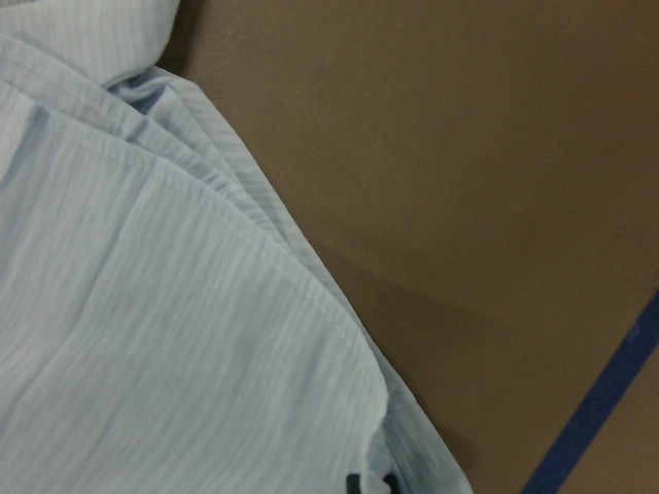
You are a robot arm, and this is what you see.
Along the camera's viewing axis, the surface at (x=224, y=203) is 7.0 inches out.
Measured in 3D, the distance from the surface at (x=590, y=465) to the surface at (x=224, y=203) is 6.2 inches.
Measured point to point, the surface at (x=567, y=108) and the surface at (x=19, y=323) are 8.8 inches apart.
